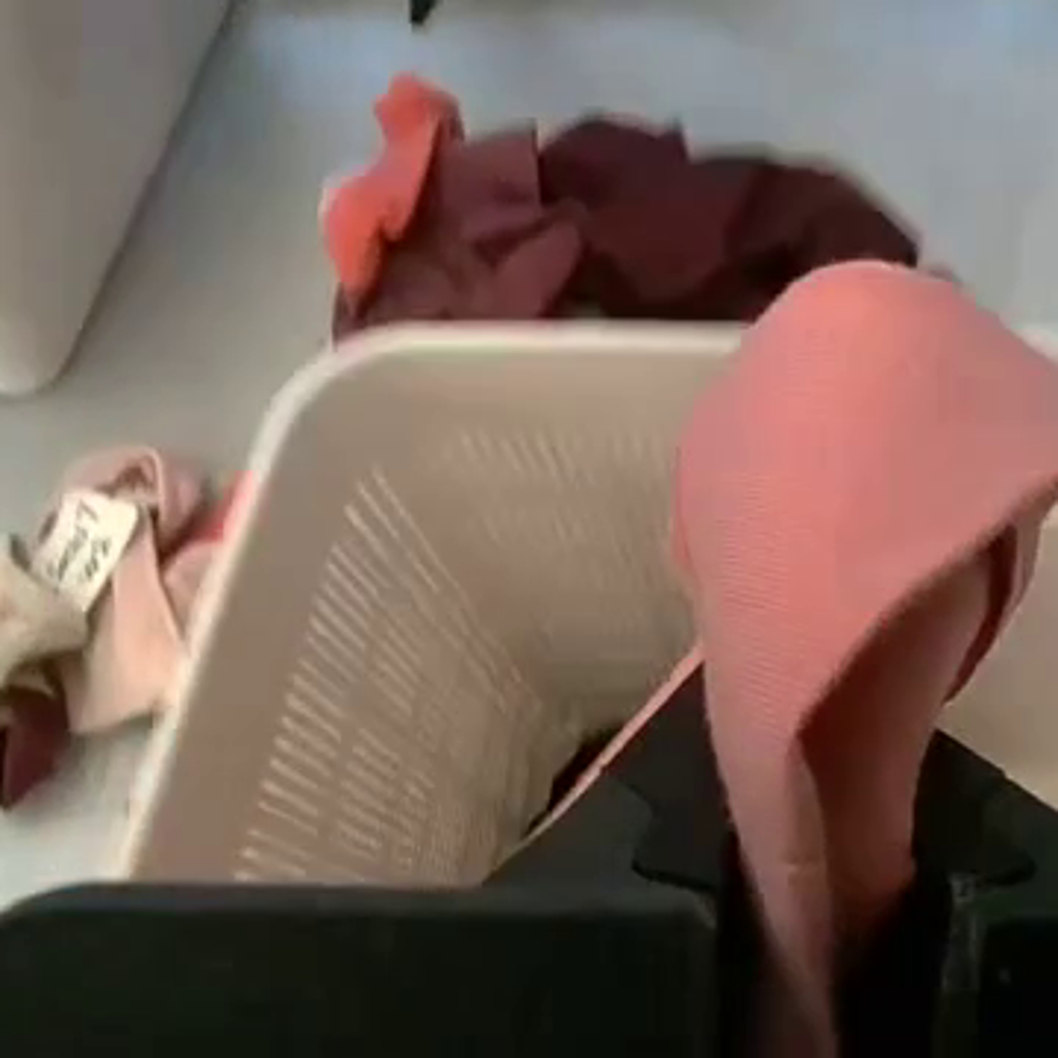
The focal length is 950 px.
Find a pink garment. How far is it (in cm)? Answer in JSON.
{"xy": [368, 210], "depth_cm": 42.0}
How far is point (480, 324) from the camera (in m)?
0.41
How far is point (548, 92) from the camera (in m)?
0.54
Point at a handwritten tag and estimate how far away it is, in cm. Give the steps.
Location: (95, 524)
Edge pixels: (59, 590), (108, 496)
Span in pixels = √((108 − 59)² + (590 − 496)²) = 106 px
Physical span ≈ 4.2 cm
Depth = focal length × physical span ÷ span in pixels = 950 × 4.2 ÷ 106 = 37.6 cm
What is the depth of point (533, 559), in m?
0.24
